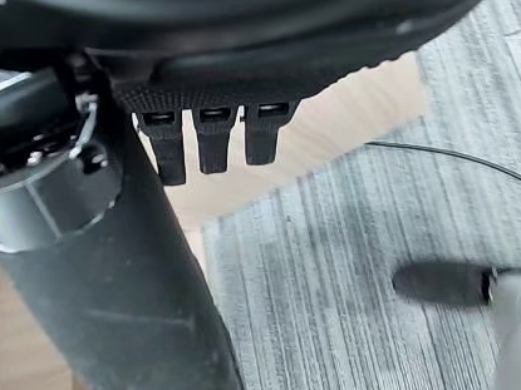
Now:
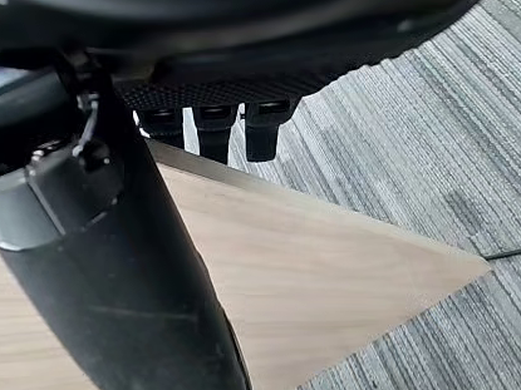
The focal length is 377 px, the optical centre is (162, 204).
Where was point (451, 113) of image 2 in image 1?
hidden
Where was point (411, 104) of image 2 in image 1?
out of view
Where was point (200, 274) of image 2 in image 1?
on the gripper
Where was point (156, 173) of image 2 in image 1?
on the gripper
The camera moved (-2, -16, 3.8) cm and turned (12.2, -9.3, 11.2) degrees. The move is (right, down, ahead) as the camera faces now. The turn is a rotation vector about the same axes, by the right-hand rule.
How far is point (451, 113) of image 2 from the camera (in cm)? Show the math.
Same point in image 1: hidden, so can't triangulate
Estimated depth ≈ 73.6 cm
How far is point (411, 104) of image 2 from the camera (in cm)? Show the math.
Same point in image 1: out of view, so can't triangulate
Estimated depth ≈ 79.4 cm
